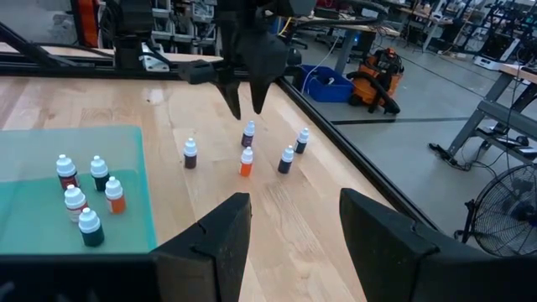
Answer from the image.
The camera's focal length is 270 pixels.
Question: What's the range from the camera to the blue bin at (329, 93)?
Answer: 276 centimetres.

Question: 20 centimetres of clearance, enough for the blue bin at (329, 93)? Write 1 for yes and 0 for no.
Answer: 0

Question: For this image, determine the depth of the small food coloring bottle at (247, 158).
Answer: 40 centimetres.

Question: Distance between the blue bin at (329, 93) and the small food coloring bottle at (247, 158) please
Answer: 252 centimetres.

